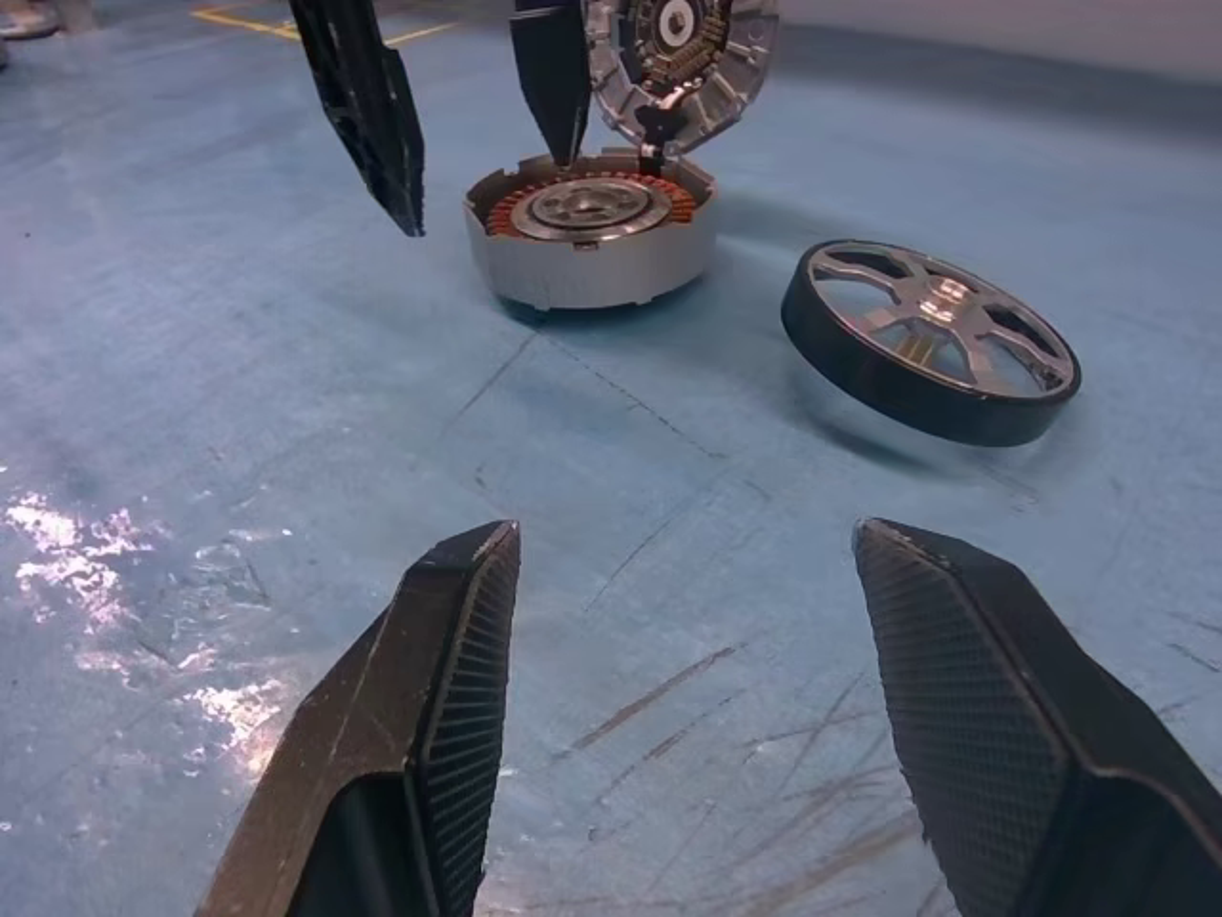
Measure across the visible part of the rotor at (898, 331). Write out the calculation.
True size: about 7.7 cm
Opposite edges: (791, 284), (1062, 403)
Size in pixels = sqrt((1062 - 791)^2 + (403 - 284)^2) = 296 px
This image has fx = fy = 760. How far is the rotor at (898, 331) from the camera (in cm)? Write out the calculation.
Distance from the camera = focal length * true size / size in pixels = 760 * 7.7 / 296 = 19.8 cm
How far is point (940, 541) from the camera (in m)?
0.09
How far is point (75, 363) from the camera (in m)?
0.27
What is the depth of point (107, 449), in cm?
23.0
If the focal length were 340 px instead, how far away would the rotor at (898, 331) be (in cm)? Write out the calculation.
Distance from the camera = focal length * true size / size in pixels = 340 * 7.7 / 296 = 8.8 cm
